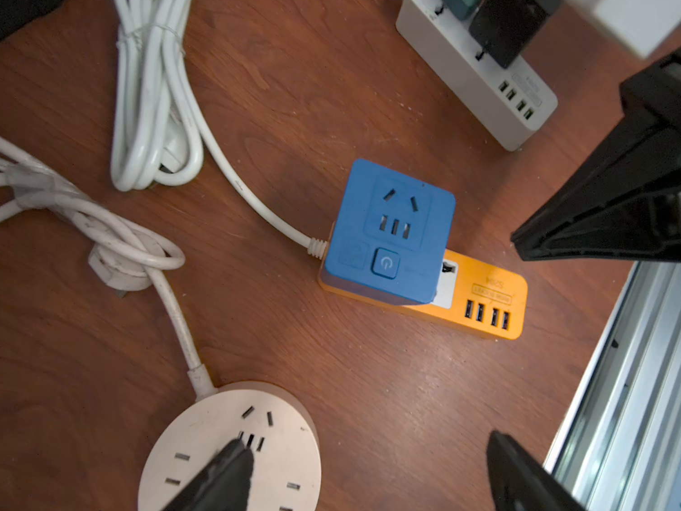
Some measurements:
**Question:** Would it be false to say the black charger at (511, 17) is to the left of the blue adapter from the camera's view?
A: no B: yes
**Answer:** B

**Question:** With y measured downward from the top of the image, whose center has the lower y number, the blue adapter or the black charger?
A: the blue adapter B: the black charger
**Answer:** B

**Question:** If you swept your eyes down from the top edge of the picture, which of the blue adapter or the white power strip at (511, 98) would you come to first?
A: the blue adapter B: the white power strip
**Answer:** B

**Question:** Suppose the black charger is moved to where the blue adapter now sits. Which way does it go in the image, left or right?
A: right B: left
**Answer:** B

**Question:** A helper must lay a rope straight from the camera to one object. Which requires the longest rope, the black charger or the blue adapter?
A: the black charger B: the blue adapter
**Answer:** A

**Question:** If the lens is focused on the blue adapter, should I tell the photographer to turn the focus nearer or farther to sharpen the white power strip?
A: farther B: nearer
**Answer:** A

